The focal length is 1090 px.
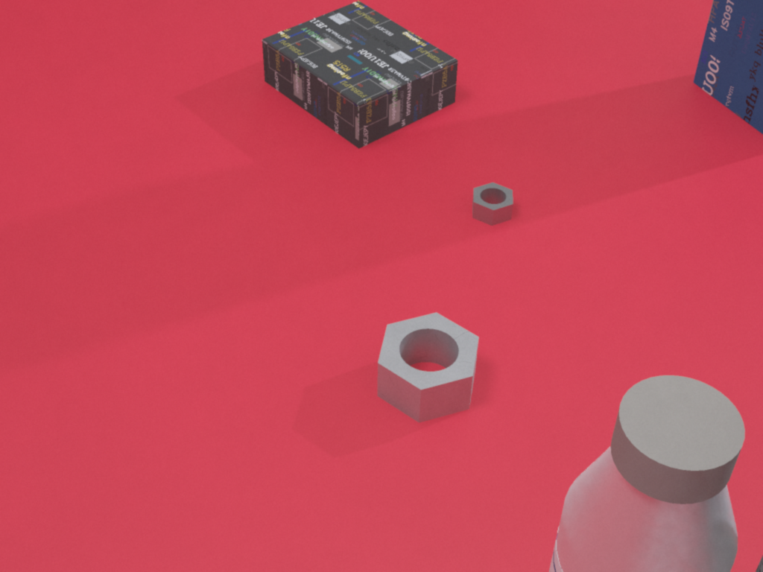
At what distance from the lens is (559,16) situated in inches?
27.17

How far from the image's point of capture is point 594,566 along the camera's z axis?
11.10 inches

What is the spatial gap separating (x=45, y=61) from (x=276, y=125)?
0.153 metres

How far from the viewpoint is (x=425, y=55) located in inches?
23.55

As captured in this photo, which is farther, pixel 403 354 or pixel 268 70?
pixel 268 70

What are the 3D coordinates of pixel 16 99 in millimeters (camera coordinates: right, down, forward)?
(-204, -104, 612)

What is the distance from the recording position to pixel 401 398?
44.3cm

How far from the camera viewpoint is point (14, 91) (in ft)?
2.026

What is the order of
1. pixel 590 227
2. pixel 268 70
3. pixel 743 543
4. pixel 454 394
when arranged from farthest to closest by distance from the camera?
pixel 268 70 > pixel 590 227 > pixel 454 394 > pixel 743 543

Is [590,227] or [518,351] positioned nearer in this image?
[518,351]

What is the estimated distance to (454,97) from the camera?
2.009 feet

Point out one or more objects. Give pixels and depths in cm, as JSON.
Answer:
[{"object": "box", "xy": [359, 72], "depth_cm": 58.4}]

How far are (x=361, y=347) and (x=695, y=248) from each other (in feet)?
0.571

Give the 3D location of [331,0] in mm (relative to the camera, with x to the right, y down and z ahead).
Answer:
(-32, -183, 701)

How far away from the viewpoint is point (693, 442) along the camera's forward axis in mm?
260

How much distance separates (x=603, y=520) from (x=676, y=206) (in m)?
0.304

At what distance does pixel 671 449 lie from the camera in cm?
25.9
